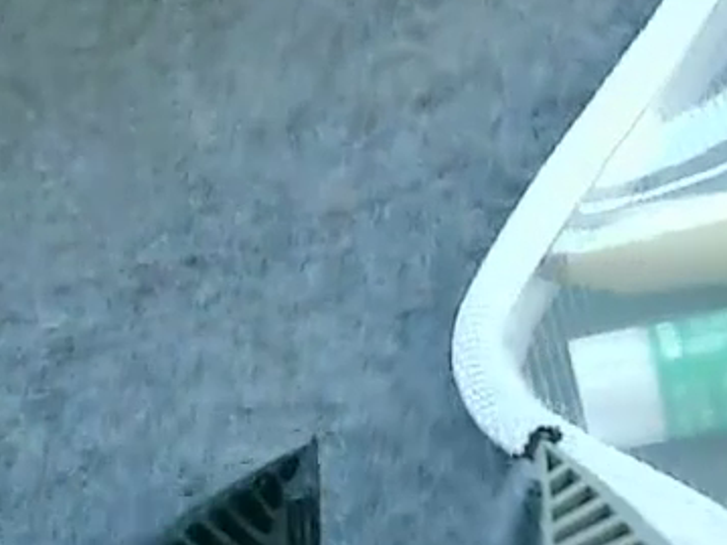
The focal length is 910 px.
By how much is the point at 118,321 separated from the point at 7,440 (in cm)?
3.6

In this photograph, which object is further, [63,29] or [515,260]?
[63,29]

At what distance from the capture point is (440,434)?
6.68 inches

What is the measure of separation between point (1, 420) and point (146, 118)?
7.9cm

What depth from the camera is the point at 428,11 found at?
0.210 metres

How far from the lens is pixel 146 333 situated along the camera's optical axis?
7.86 inches

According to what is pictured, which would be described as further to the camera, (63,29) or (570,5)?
(63,29)

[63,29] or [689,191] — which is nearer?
[689,191]

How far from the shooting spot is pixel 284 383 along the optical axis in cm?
18.4

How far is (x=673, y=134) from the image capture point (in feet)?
0.597

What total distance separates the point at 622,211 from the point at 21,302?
13.7cm

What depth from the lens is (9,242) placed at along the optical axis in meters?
0.223

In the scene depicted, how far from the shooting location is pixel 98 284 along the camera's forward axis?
0.686ft

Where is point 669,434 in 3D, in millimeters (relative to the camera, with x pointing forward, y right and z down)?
(160, 54, 28)

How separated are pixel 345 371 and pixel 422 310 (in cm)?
2.0

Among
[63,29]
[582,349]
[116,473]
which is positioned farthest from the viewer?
[63,29]

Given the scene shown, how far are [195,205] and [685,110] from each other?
10.6cm

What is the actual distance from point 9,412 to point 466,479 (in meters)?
0.106

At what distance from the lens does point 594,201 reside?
17.9 centimetres

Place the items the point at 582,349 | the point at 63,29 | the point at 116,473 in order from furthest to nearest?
1. the point at 63,29
2. the point at 116,473
3. the point at 582,349

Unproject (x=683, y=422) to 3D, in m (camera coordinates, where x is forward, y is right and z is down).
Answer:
(0.159, 0.056, 0.026)

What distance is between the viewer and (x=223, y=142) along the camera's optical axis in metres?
0.214

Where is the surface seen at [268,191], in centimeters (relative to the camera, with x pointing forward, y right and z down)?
(20.5, -2.1, -1.8)
